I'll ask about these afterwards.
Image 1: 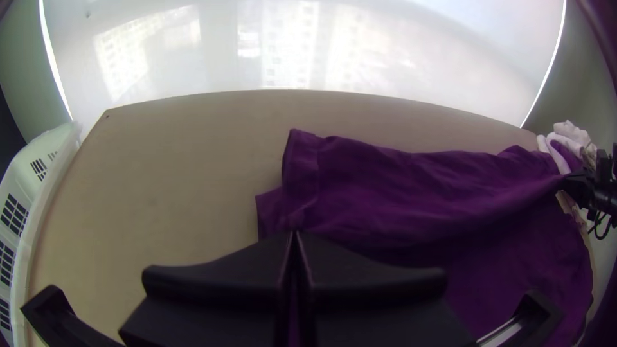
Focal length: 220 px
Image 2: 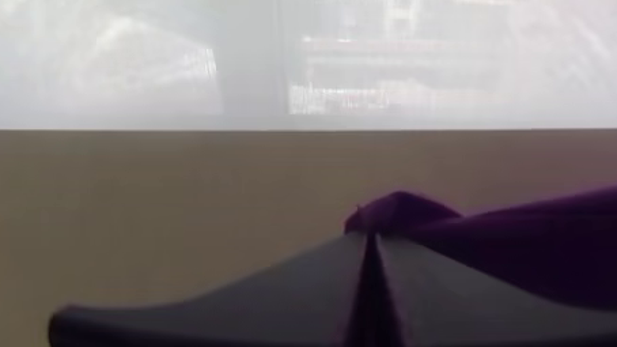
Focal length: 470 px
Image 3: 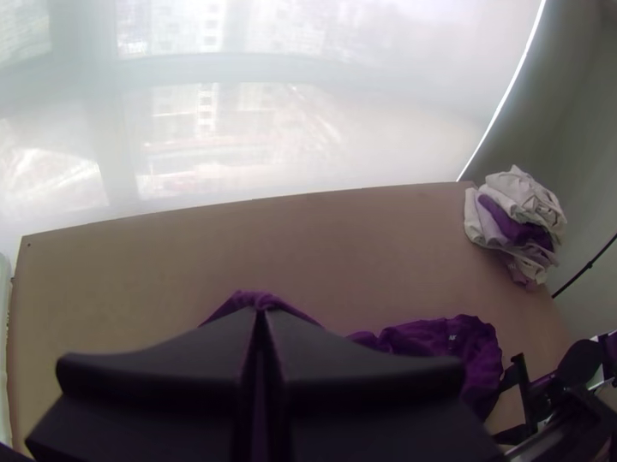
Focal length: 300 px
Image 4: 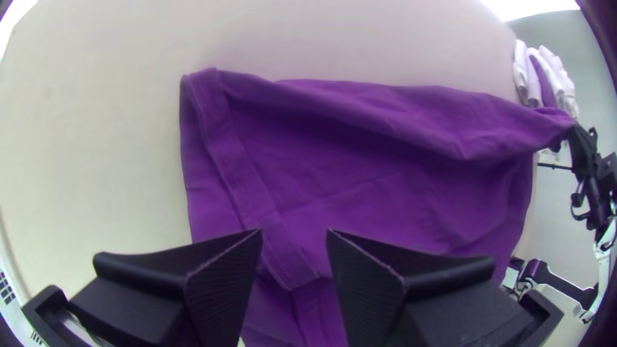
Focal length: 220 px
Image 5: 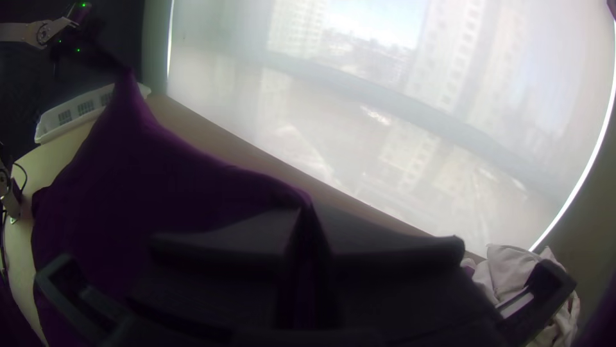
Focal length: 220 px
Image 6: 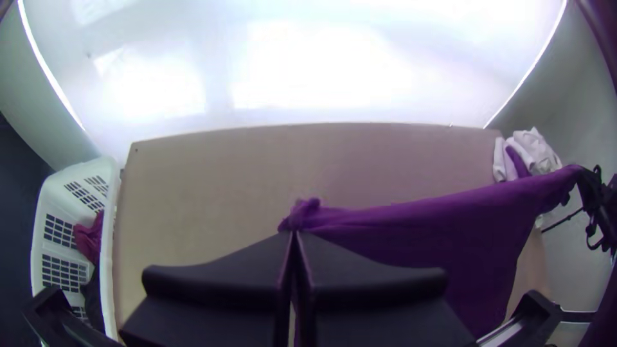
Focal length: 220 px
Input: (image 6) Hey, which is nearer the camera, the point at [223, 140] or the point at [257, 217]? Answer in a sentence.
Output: The point at [257, 217] is closer.
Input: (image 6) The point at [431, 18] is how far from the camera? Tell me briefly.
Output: Around 42.3 cm.
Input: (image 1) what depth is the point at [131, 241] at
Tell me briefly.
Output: About 14.9 cm from the camera.
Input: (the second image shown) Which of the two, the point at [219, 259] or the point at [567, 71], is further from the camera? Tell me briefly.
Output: The point at [567, 71], I'd say.
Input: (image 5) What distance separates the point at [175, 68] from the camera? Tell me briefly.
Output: 101.1 cm.
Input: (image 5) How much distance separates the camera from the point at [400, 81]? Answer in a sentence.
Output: It's about 53.6 cm away.
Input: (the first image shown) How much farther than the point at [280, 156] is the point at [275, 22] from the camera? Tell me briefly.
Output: Estimated 9.6 cm.
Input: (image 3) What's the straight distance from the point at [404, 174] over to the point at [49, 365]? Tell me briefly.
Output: About 114.7 cm apart.
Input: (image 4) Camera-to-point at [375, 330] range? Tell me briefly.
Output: Looks like 5.3 cm.
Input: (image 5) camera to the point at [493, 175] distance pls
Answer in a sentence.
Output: It's 45.7 cm away.
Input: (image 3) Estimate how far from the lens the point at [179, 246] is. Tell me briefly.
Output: Depth: 44.9 cm.
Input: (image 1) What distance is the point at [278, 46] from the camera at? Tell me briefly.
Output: Roughly 34.8 cm.
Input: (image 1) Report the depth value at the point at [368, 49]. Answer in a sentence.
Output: The camera is 35.6 cm from the point at [368, 49].
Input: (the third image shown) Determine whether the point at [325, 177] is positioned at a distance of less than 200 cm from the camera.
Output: Yes
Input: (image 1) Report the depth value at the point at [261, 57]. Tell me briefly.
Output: Close to 36.0 cm.
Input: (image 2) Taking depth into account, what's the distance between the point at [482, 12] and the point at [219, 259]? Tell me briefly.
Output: Close to 39.6 cm.
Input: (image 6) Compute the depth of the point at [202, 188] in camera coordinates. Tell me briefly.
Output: Somewhere near 38.0 cm.
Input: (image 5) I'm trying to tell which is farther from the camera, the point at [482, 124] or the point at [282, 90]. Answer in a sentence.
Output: The point at [282, 90] sits farther back.
